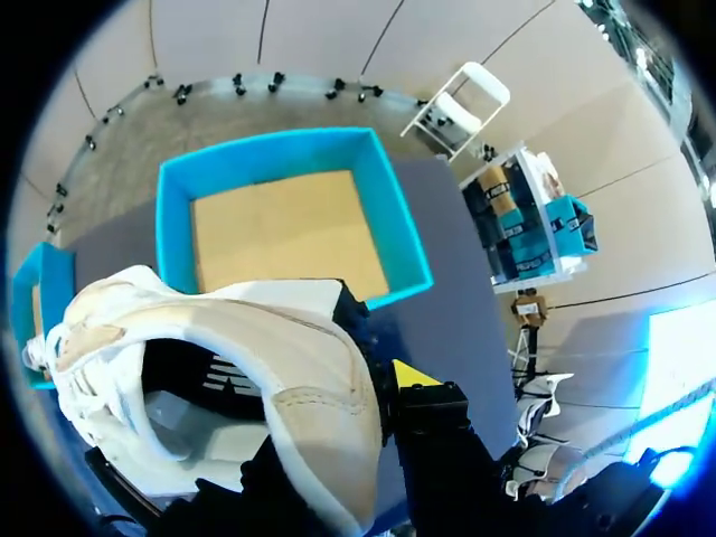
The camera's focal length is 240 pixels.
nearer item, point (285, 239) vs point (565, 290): Point (285, 239).
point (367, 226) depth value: 47.8 cm.
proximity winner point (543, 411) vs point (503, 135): Point (543, 411).
